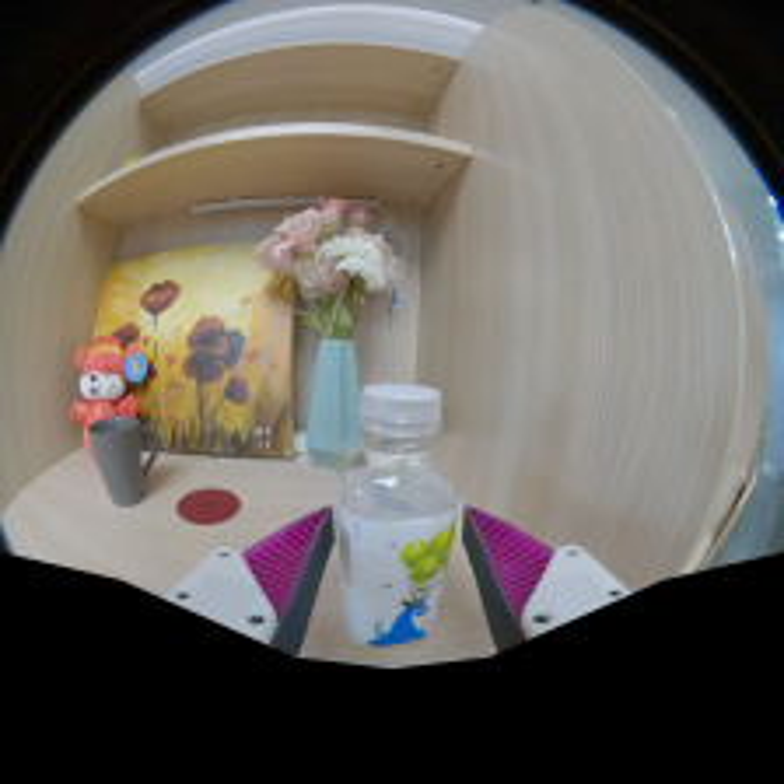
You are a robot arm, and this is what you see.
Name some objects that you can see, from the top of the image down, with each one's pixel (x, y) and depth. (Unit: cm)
pink and white flower bouquet: [330, 253]; 37.8 cm
yellow flower painting: [211, 327]; 46.8 cm
teal vase: [334, 414]; 44.7 cm
red round coaster: [201, 505]; 31.0 cm

